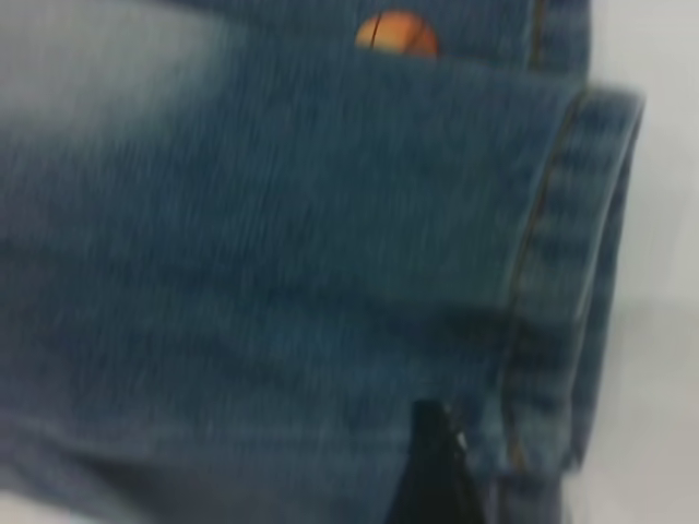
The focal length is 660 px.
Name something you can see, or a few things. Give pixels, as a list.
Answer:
- hem (568,274)

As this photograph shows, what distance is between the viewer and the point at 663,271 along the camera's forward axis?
20.7cm

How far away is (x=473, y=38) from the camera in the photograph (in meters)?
0.234

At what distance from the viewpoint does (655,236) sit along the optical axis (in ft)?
0.688

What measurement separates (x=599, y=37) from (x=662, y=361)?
0.364ft

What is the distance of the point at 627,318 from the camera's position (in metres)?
0.210

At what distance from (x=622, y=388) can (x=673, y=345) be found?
2.0 centimetres

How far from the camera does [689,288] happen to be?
0.674ft

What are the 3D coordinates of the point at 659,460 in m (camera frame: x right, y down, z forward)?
(0.093, 0.056, 0.197)

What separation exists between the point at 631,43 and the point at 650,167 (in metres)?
0.042

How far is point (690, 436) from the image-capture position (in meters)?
0.198

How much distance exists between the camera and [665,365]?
0.202m

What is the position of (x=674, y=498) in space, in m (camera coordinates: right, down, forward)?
(0.096, 0.067, 0.194)

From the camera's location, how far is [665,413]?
0.654ft
